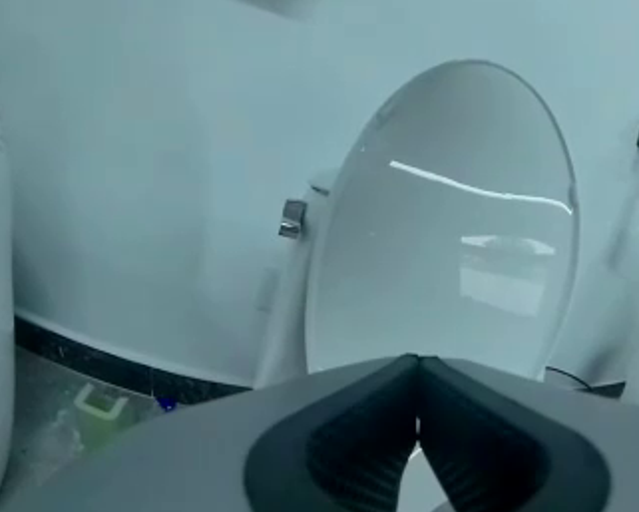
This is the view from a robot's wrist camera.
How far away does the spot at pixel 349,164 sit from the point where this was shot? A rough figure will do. Approximately 0.27 m.
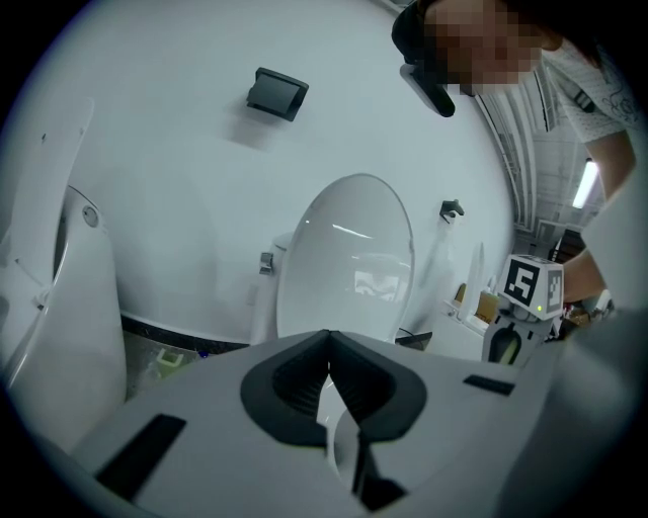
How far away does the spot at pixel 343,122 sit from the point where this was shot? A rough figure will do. Approximately 0.48 m.
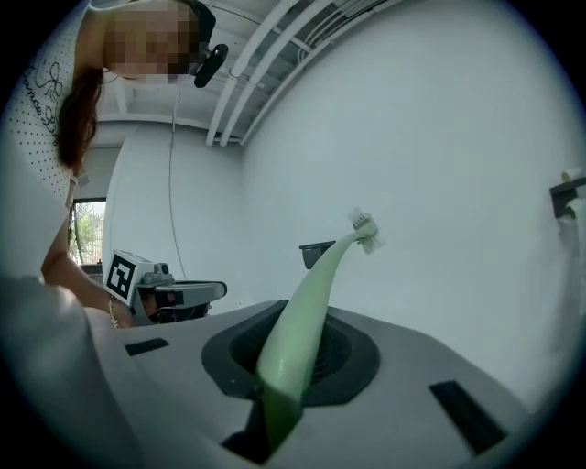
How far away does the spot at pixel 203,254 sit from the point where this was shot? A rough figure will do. Approximately 1.24 m.
